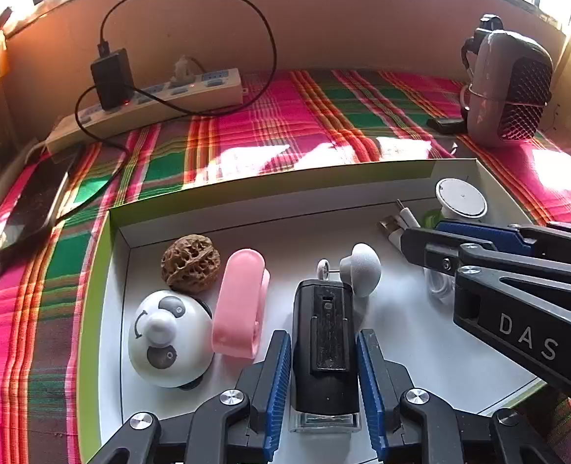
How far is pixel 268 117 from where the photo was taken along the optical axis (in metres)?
0.297

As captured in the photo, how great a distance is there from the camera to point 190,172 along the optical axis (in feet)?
0.755

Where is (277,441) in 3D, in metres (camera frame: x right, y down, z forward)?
(-0.004, 0.059, 0.072)

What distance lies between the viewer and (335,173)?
0.560 feet

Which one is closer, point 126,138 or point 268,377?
point 268,377

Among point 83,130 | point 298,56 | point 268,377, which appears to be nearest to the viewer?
point 268,377

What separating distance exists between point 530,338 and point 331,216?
14.4 centimetres

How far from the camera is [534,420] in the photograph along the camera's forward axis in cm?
9.2

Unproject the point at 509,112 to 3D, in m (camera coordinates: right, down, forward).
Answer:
(0.214, -0.126, 0.222)

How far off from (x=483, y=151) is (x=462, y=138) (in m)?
0.028

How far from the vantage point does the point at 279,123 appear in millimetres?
278

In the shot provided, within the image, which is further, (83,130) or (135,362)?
(83,130)

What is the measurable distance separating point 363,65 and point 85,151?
1.356 ft

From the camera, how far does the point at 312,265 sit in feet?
0.539

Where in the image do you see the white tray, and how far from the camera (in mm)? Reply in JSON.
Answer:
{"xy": [121, 272], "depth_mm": 156}

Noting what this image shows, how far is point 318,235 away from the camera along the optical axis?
17.8 cm

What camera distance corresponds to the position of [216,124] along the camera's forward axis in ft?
0.949

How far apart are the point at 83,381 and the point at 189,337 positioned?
0.052m
